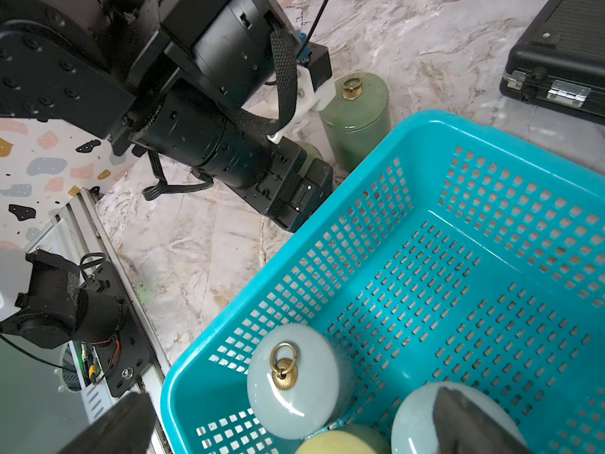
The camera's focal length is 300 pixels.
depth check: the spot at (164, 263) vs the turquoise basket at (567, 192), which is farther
Farther: the spot at (164, 263)
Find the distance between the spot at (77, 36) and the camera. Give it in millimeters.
I'd say 146 mm.
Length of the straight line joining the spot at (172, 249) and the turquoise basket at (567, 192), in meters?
approx 0.466 m
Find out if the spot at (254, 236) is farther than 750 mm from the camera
No
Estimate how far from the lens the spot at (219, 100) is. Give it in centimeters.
Roughly 19.6 cm.
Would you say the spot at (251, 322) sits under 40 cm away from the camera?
Yes
